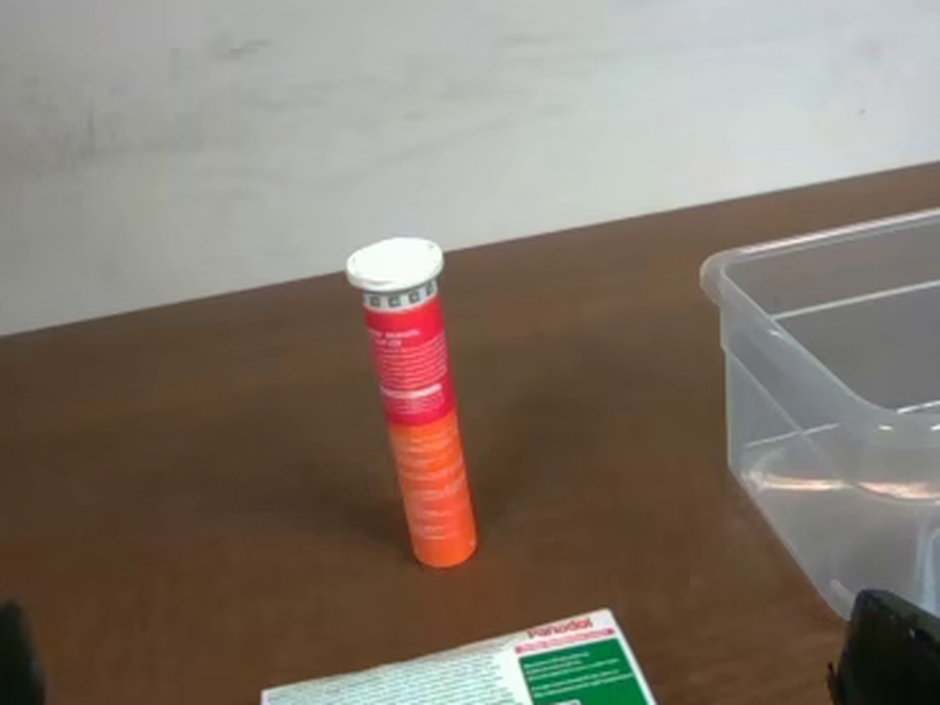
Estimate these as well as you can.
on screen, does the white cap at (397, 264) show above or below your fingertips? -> Above.
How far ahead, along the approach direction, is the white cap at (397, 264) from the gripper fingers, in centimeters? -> 19.7 cm.
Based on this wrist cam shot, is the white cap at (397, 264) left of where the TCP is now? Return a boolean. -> True
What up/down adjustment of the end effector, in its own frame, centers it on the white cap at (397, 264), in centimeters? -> Down 2.8 cm.
